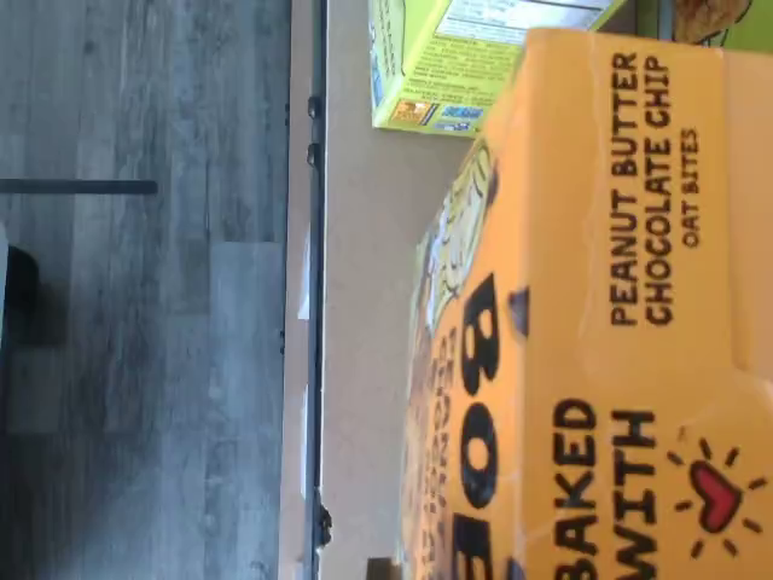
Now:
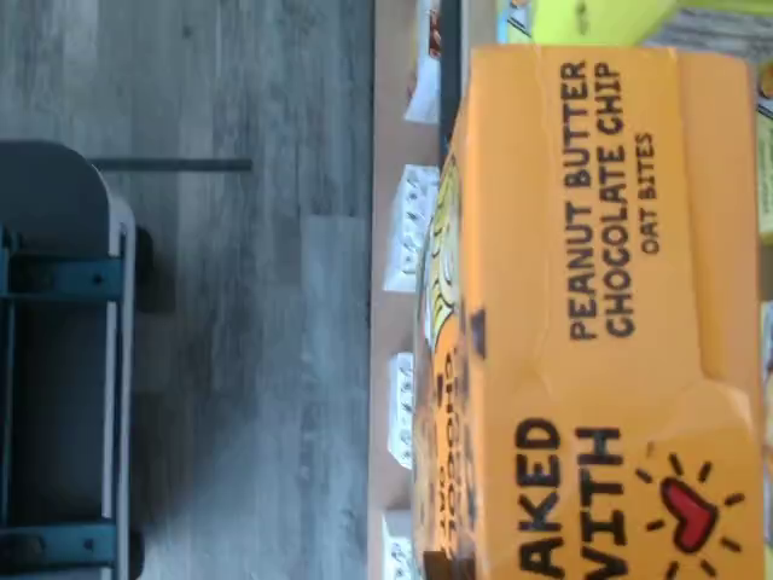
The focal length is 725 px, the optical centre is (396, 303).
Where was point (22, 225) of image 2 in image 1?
out of view
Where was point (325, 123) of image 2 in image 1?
[238, 145]
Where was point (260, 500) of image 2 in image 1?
[158, 554]
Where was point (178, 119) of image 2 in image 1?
[76, 137]
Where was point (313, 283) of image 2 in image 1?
[222, 313]
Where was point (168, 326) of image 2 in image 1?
[58, 361]
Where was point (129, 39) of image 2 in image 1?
[27, 54]
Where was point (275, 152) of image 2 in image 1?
[183, 174]
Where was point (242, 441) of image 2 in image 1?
[139, 488]
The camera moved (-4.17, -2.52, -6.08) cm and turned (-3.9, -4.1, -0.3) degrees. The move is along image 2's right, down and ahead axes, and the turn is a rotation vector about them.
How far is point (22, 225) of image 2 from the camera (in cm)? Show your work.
In image 1: out of view, so can't triangulate
Depth ≈ 68.6 cm
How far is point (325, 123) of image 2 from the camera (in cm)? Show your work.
In image 1: (238, 145)
Lens distortion: small
Corrected for the turn = (238, 145) rotated by (3.9, 4.1, 0.3) degrees = (290, 94)
Disparity in x = 290 - 325 = -35 px
Pixels from centre = 290 - 396 = -106 px
Depth = (focal length × move right - pixels from centre × move ahead) / disparity = (725 × (-4.17) - (-106) × (-6.08)) / (-35) = (-3023.25 - 644.48) / (-35) = -3667.73 / (-35) = 104.8 cm
